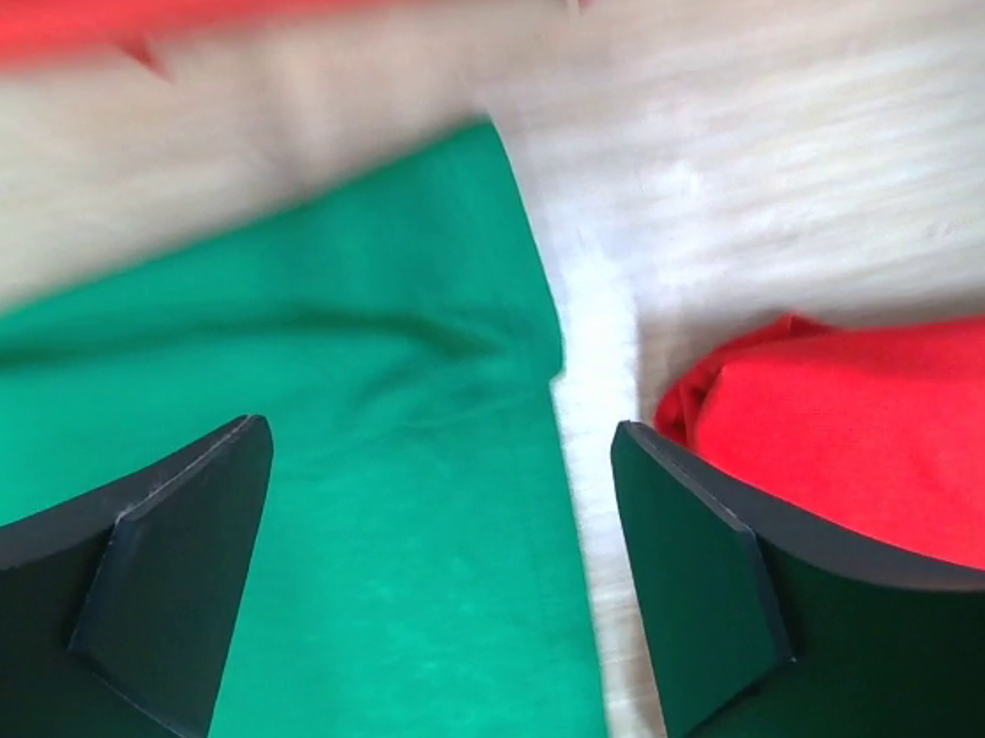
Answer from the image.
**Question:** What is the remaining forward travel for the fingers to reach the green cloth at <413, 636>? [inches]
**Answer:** 0.4 inches

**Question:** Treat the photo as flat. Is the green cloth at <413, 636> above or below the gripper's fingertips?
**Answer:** below

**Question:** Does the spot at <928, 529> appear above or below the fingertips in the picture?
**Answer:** below

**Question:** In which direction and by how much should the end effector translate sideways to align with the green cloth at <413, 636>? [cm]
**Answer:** 1.2 centimeters left

